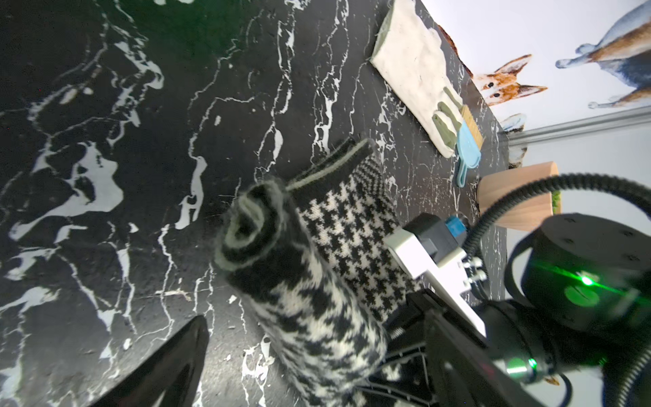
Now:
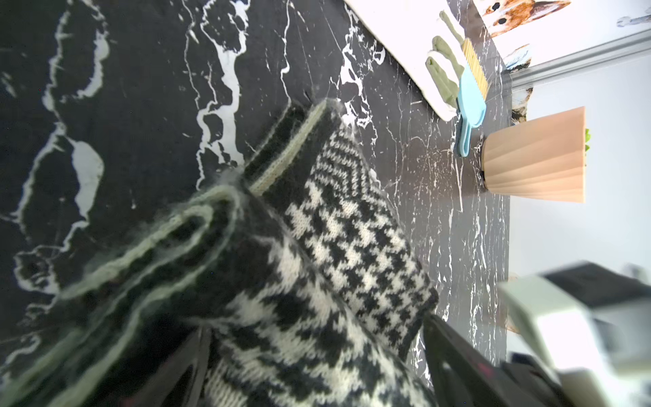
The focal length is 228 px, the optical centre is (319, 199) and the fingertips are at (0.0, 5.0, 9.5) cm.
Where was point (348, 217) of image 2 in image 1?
[368, 205]
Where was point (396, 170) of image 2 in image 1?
[408, 181]
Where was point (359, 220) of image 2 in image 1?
[374, 210]
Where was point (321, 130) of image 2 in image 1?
[362, 151]
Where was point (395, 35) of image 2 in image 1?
[412, 99]
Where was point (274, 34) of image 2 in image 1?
[348, 94]
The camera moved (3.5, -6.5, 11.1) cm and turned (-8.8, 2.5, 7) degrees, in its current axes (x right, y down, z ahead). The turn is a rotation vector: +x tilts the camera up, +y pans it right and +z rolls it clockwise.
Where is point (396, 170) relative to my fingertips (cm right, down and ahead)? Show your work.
Same point in image 1: (408, 181)
Lens distortion: small
Without the rotation = (408, 181) rotated by (8.8, -2.5, -7) degrees = (394, 135)
Shift in y = 135 − 170 = -35 px
Pixels from centre = 135 − 199 = -64 px
Depth = (focal length × move down − pixels from centre × move ahead) ÷ shift = (228 × (-6.5) − (-64) × 11.1) ÷ (-35) = (-1482 − (-710.4)) ÷ (-35) = -771.6 ÷ (-35) = 22.0 cm
Right of the camera ≈ 7.4 cm
Down from the camera ≈ -2.6 cm
From the fingertips = (right, down, depth) − fingertips = (7.4, -2.6, 22.0) − (0.0, 5.0, 9.5) = (7.4, -7.6, 12.5) cm
Between the fingers? no
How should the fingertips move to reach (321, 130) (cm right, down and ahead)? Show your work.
Same point in image 1: (362, 151)
Lens distortion: small, but non-square pixels can throw off triangulation
Estimated depth ≈ 14.2 cm
Right of the camera ≈ 0.1 cm
Down from the camera ≈ -4.0 cm
From the fingertips = (right, down, depth) − fingertips = (0.1, -4.0, 14.2) − (0.0, 5.0, 9.5) = (0.1, -9.0, 4.7) cm
Between the fingers? no
